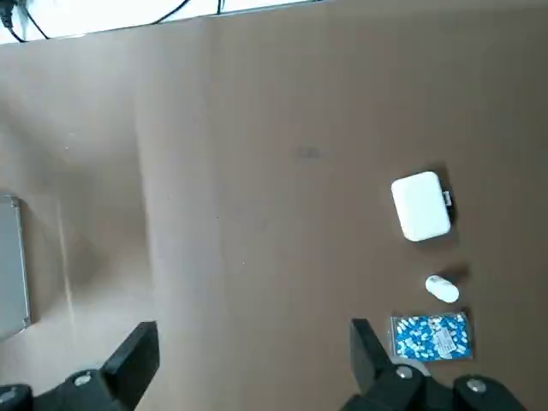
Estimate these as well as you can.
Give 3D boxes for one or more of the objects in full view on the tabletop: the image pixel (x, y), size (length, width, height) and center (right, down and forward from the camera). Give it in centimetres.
- small white bottle: [442, 288]; [3.2, 3.1, 5.9]; [28.0, 13.9, 55.3] cm

